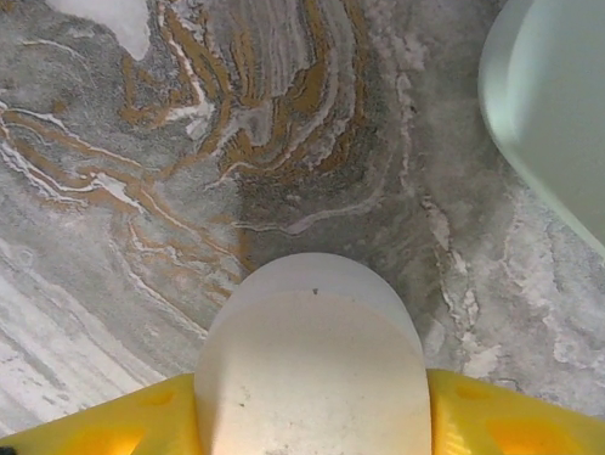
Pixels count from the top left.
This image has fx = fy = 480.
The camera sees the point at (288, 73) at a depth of 3.4 inches.
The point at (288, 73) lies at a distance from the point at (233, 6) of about 0.6 inches.
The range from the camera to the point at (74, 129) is 3.7 inches.
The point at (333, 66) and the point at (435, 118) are 0.8 inches apart.
